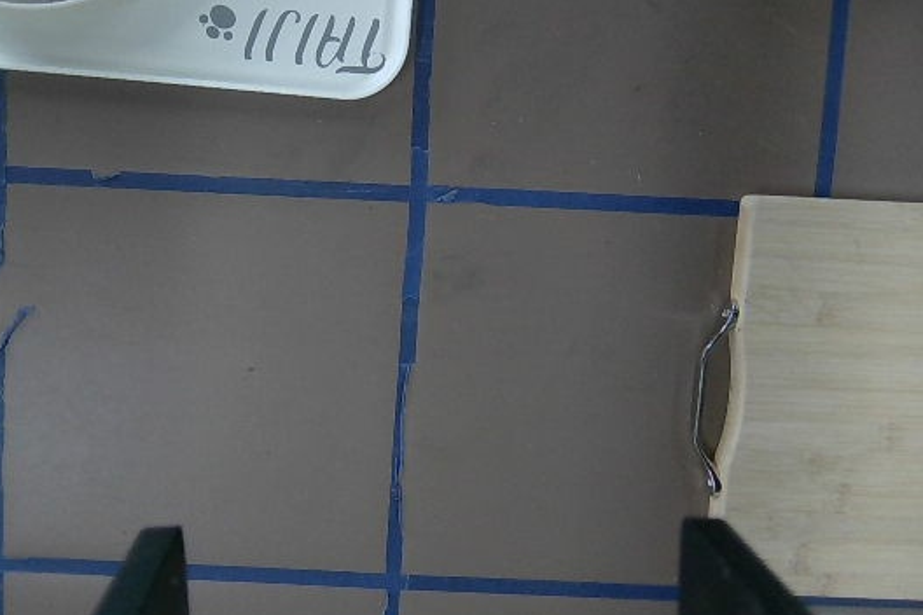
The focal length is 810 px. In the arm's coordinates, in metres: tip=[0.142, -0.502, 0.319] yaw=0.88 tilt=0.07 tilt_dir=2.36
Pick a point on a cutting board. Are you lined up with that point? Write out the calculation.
Cutting board: pixel (820, 453)
Going straight down, the gripper lands at: (386, 323)
Error right in the image ≈ 0.253 m
Error up in the image ≈ -0.082 m
Image right, in the arm's axes = (cos(yaw), sin(yaw)) = (cos(0.88), sin(0.88)) = (0.637, 0.771)
Image up, in the arm's axes = (-sin(yaw), cos(yaw)) = (-0.771, 0.637)
Move = error right · image right + error up · image up = 0.253 · (0.637, 0.771) + (-0.082) · (-0.771, 0.637) = (0.224, 0.143) m
Goal = tip + move = (0.142, -0.502) + (0.224, 0.143) = (0.366, -0.359) m
Distance to move = √(0.224² + 0.143²) = 0.266 m
Lined up (within 0.02 m)? 0.266 ≥ 0.02, so no
